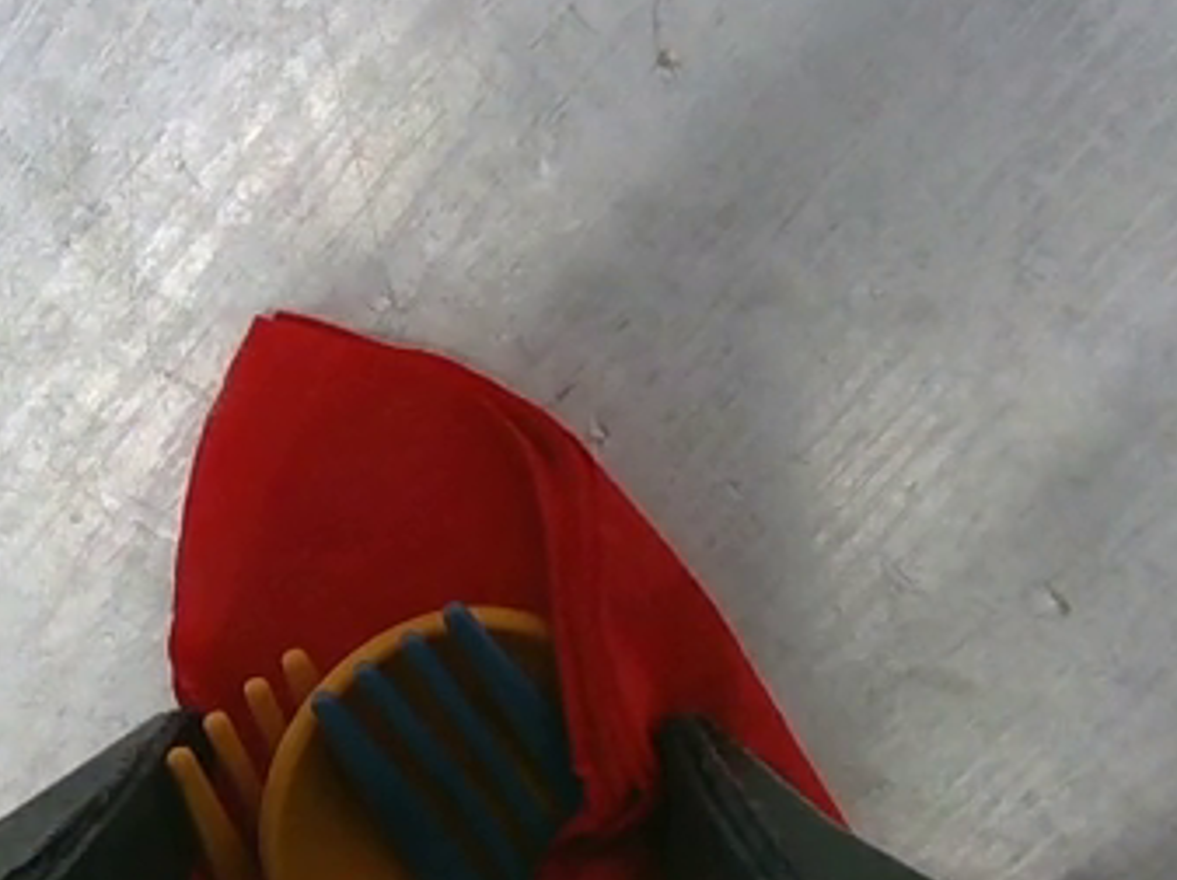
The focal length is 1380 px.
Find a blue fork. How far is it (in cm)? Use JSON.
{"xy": [497, 776], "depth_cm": 13.7}
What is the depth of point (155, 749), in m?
0.130
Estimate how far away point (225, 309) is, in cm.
14.0
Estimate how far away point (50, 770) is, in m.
0.159
